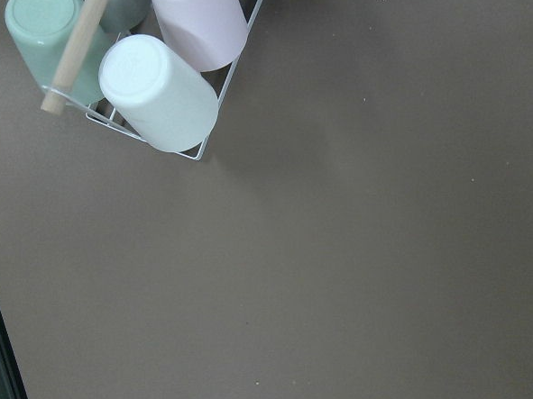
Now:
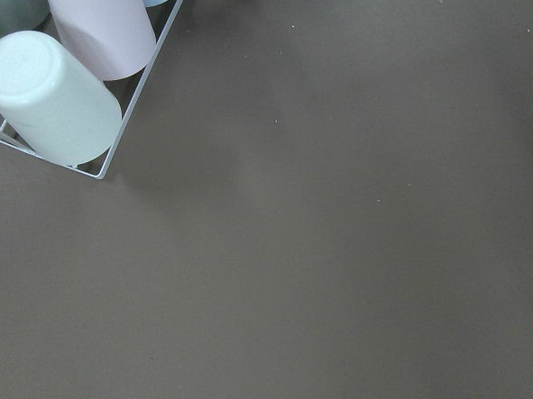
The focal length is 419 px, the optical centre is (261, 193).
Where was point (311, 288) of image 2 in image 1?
[398, 266]
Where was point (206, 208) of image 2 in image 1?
[295, 187]
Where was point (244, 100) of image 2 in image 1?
[332, 79]
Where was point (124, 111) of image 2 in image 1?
[218, 96]
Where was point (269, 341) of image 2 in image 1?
[355, 315]
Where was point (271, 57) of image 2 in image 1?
[360, 33]
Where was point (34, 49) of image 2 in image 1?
[145, 53]
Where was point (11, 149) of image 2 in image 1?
[120, 135]
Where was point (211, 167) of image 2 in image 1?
[299, 147]
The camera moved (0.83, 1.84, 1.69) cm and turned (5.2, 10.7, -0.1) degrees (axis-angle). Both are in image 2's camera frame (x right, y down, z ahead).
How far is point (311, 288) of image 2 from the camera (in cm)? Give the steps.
Same point in image 1: (398, 266)
Lens distortion: small
With the camera's turn undone = (398, 266) rotated by (-5.2, -10.7, 0.1) degrees = (317, 302)
Shift in y = 302 - 288 = 14 px
Pixels from centre = 302 - 193 = 109 px
Depth = (focal length * move down - pixels from centre * move ahead) / shift = (419 * 1.84 - 109 * 1.69) / 14 = (770.96 - 184.21) / 14 = 586.75 / 14 = 41.9 cm
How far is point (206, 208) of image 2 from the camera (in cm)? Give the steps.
Same point in image 1: (295, 187)
Lens distortion: small
With the camera's turn undone = (295, 187) rotated by (-5.2, -10.7, 0.1) degrees = (216, 225)
Shift in y = 225 - 208 = 17 px
Pixels from centre = 225 - 193 = 32 px
Depth = (focal length * move down - pixels from centre * move ahead) / shift = (419 * 1.84 - 32 * 1.69) / 17 = (770.96 - 54.08) / 17 = 716.88 / 17 = 42.2 cm
